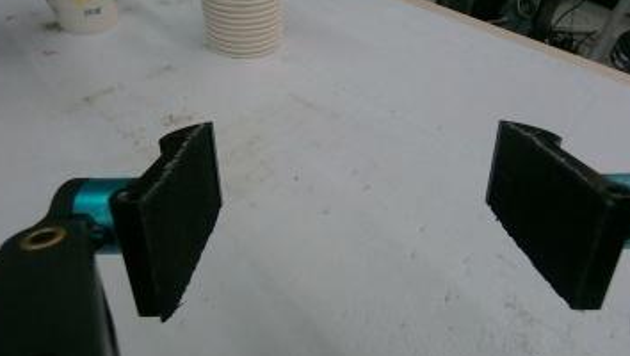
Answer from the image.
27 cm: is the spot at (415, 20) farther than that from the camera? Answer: yes
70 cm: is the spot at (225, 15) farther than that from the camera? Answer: no
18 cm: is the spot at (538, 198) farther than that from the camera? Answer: no
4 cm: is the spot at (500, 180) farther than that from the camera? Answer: yes
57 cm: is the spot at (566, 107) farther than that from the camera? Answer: no
